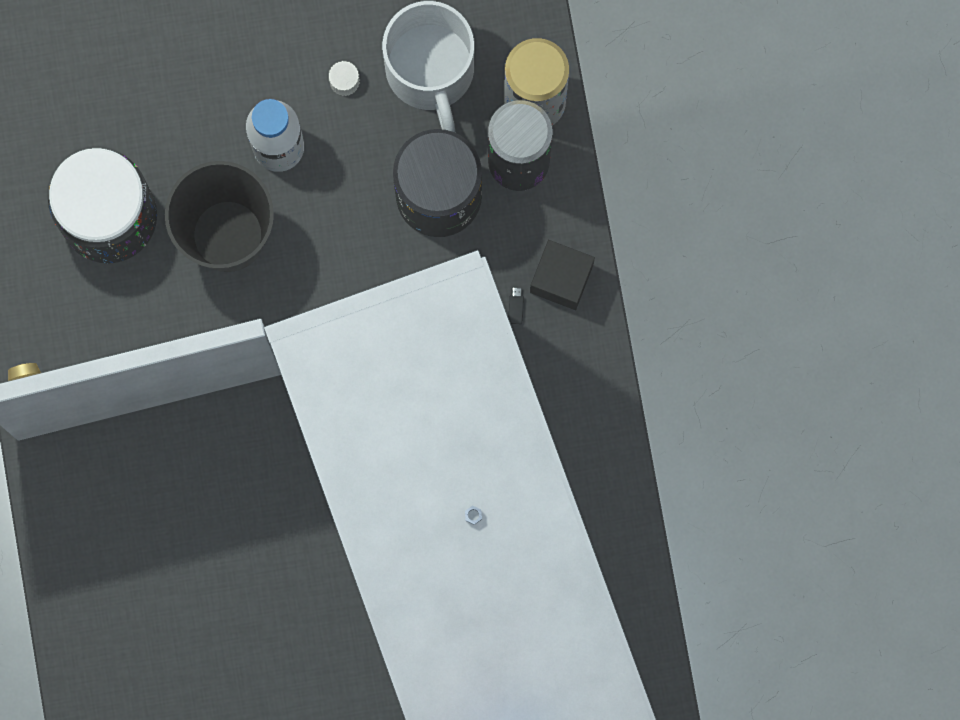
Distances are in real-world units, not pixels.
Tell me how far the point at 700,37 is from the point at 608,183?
0.196m

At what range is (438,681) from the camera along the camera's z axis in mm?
2795

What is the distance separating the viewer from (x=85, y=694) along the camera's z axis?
303.2 cm

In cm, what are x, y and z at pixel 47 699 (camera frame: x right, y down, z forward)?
(-36.5, 28.7, 303.2)

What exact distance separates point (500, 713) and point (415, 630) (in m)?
0.092

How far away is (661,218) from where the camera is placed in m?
4.006

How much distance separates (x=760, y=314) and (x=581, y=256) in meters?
0.979

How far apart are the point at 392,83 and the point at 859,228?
3.490 ft

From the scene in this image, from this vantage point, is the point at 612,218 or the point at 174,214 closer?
the point at 174,214

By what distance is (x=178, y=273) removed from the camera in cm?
308.1

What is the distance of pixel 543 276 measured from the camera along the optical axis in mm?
3037

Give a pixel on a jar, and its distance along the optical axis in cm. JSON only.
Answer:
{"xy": [102, 205], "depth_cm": 297.8}

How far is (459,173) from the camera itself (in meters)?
2.980

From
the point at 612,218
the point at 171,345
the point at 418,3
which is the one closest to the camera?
the point at 171,345

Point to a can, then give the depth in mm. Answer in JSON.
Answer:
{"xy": [438, 182], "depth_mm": 2979}

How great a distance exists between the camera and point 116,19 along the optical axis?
3111 millimetres

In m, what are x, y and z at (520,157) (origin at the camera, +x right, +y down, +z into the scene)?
(0.033, -0.167, 2.958)

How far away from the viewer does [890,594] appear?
3949mm

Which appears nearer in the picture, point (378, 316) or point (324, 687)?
point (378, 316)
